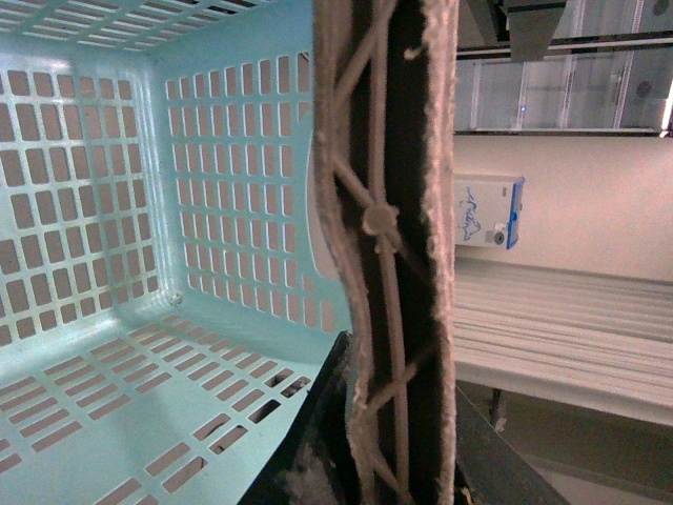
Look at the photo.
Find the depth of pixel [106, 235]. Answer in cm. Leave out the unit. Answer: 31.5
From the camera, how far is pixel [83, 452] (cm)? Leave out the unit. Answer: 22.8
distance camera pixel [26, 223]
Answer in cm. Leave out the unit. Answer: 27.2
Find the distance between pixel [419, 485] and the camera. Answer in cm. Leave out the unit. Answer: 7.1
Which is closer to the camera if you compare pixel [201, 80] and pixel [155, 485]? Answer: pixel [155, 485]
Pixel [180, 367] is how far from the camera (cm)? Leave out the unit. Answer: 29.4
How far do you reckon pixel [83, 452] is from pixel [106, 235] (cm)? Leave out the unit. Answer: 15.5
